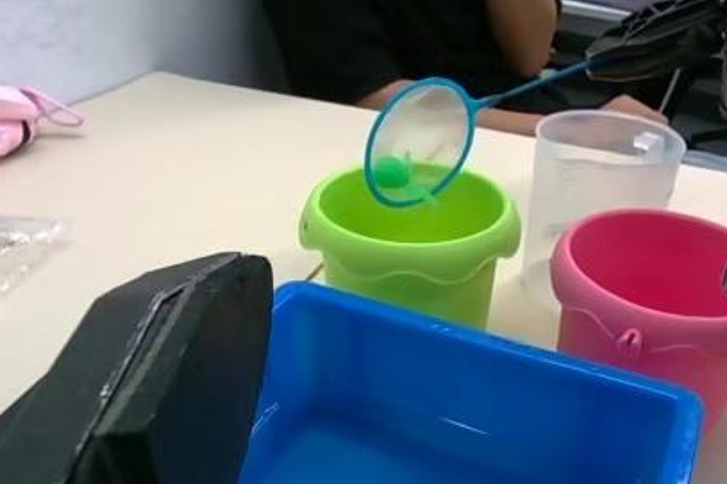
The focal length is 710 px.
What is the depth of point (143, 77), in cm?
80.0
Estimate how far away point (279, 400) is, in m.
0.34
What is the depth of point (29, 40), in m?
0.67
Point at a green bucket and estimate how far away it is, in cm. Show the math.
Location: (429, 256)
Edges: (308, 203), (496, 257)
Size in the image = √((496 - 308)² + (257 - 203)²) = 196 px
Real size ≈ 10.2 cm
Depth = focal length · real size / size in the image = 710 · 10.2 / 196 = 36.9 cm
